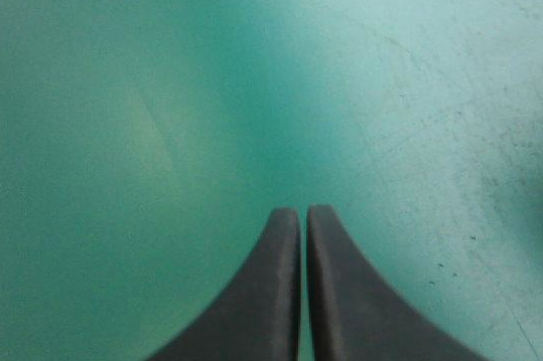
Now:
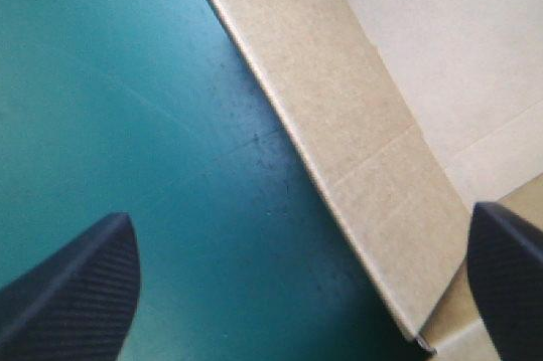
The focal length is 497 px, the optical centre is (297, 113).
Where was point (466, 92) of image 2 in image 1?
out of view
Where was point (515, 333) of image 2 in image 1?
on the gripper
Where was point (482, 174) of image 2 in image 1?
out of view
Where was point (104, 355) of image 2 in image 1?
on the gripper
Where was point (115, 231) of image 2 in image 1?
on the gripper
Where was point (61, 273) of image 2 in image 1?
on the gripper
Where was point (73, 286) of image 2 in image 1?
on the gripper
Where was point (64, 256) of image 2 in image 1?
on the gripper
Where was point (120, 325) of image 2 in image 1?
on the gripper
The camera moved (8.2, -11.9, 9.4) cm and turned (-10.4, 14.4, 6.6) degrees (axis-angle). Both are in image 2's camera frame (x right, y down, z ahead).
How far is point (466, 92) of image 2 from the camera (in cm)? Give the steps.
In image 1: out of view, so can't triangulate
Estimated depth ≈ 30.6 cm
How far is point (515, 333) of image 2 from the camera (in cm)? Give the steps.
In image 1: it moves with the camera, so can't triangulate
Estimated depth ≈ 9.8 cm
